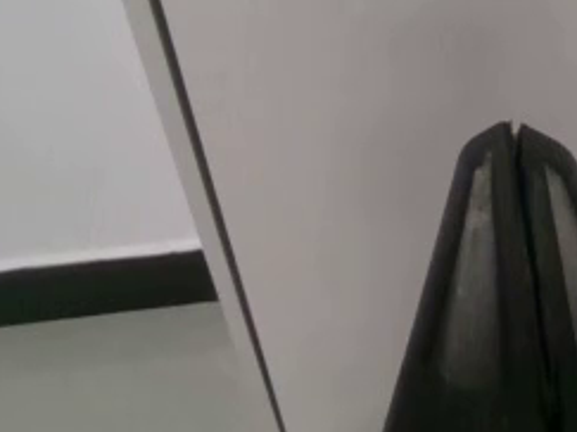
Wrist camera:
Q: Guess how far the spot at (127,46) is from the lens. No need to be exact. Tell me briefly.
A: 67 centimetres from the camera.
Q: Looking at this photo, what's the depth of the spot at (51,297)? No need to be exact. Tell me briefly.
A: 87 centimetres from the camera.
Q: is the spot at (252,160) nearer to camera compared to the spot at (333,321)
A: Yes
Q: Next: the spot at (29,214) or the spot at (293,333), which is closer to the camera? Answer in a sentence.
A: It looks like the spot at (293,333) is nearer.
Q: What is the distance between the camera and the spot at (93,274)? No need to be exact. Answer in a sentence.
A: It's roughly 85 centimetres from the lens.
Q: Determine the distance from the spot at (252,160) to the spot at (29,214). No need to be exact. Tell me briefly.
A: About 51 centimetres.
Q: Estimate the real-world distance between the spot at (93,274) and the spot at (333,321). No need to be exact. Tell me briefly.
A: Around 47 centimetres, point to point.
